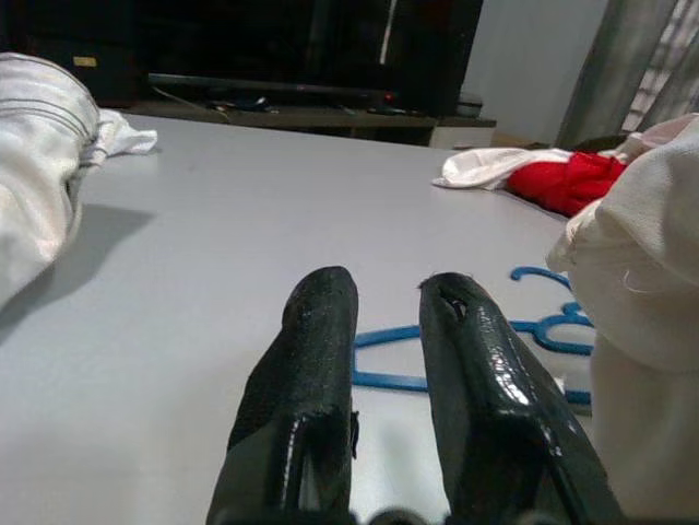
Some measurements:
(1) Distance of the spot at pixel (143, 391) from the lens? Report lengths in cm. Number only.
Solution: 19.2
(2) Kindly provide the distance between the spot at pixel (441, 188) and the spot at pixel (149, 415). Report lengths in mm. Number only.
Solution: 485
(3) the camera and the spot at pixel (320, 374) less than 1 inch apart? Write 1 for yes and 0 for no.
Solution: 0
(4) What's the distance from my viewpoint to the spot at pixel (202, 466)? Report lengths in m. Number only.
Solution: 0.163
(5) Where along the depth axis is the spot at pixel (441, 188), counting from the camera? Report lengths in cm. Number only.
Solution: 59.4
